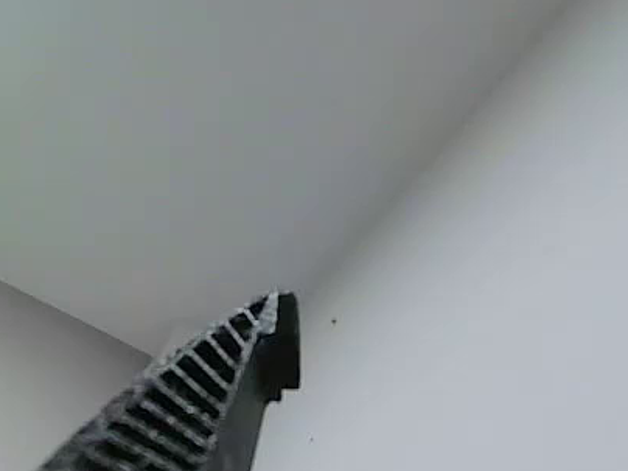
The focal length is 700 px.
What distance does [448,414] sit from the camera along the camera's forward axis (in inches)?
32.55

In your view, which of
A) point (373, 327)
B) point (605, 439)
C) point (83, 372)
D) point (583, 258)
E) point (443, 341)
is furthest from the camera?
point (83, 372)

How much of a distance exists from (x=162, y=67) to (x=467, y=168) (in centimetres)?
61.3

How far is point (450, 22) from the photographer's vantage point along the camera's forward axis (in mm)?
1235

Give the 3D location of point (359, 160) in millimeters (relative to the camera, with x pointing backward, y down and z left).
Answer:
(-1430, -152, -93)

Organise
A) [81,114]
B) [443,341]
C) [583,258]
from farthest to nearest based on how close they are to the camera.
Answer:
[81,114]
[443,341]
[583,258]

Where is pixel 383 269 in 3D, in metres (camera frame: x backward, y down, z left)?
(-1.294, 0.063, -0.127)

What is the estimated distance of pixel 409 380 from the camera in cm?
95.6

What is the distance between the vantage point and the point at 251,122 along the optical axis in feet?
4.628

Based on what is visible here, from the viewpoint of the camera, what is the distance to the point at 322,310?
4.800 feet

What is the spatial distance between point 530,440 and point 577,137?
0.449m

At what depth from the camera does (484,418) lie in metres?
0.760

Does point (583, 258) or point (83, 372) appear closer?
point (583, 258)

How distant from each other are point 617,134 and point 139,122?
94.2cm

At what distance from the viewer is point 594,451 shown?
1.964 feet

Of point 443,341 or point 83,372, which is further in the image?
point 83,372

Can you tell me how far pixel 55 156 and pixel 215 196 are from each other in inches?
14.09

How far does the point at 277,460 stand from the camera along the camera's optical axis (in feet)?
3.913

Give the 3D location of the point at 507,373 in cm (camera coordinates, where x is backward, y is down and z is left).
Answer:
(-77.1, 15.1, -21.1)

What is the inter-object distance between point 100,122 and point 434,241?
2.465ft

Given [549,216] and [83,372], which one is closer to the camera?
[549,216]

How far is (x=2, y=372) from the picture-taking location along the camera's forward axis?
1723mm

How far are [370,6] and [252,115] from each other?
321 mm
